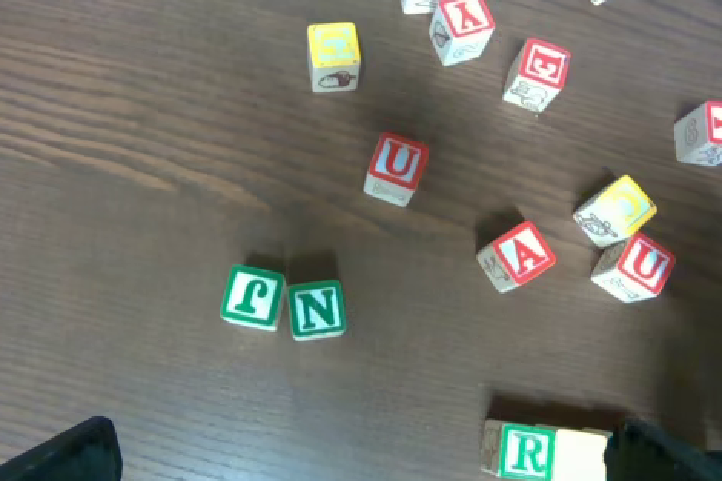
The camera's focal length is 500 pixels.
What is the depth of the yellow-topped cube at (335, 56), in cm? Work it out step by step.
Actual size ~ 3.1 cm
Edges: (308, 58), (359, 55)
Apparent size = sqrt((359 - 308)**2 + (58 - 55)**2) = 51 px
Depth = focal length * actual size / apparent size = 500 * 3.1 / 51 = 30.4 cm
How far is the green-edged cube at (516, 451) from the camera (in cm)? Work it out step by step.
Actual size ~ 3.8 cm
Edges: (483, 447), (553, 456)
Apparent size = sqrt((553 - 483)**2 + (456 - 447)**2) = 71 px
Depth = focal length * actual size / apparent size = 500 * 3.8 / 71 = 26.8 cm
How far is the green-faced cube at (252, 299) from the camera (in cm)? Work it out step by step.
Actual size ~ 3.2 cm
Edges: (247, 326), (259, 269)
Apparent size = sqrt((259 - 247)**2 + (326 - 269)**2) = 58 px
Depth = focal length * actual size / apparent size = 500 * 3.2 / 58 = 27.6 cm
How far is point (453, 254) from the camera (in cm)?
31.9
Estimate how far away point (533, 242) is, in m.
0.292
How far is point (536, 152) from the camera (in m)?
0.339
